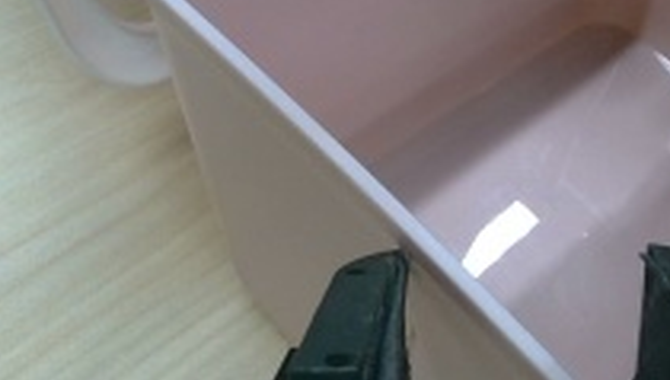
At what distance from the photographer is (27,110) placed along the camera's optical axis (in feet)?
0.91

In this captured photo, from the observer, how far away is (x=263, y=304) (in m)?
0.22

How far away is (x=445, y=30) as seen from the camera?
252 mm

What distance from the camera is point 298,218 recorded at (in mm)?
146

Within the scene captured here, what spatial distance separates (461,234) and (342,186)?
0.15 m

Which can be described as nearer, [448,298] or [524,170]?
[448,298]

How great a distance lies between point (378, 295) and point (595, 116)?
221 mm

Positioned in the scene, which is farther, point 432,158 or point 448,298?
point 432,158

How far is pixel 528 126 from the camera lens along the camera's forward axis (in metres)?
0.28

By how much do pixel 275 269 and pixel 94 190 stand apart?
0.323ft

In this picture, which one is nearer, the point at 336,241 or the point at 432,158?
the point at 336,241

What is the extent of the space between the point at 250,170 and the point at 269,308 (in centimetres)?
7.4

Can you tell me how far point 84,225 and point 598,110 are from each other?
0.652 feet

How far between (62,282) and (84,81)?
3.37 inches

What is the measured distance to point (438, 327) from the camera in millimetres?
104

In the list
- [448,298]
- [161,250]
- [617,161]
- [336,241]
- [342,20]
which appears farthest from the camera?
[617,161]

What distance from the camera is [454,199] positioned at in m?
0.25

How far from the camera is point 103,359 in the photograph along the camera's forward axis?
222 mm

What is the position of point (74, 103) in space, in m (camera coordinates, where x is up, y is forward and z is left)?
(0.031, 0.280, 0.093)

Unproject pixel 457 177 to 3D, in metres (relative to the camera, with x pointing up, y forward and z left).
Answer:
(0.005, 0.260, -0.047)

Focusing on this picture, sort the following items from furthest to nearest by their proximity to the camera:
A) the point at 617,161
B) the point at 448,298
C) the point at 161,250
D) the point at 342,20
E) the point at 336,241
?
the point at 617,161, the point at 161,250, the point at 342,20, the point at 336,241, the point at 448,298

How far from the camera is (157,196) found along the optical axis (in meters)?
0.26

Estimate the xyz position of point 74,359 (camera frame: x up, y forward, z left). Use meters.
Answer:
(-0.051, 0.222, 0.076)
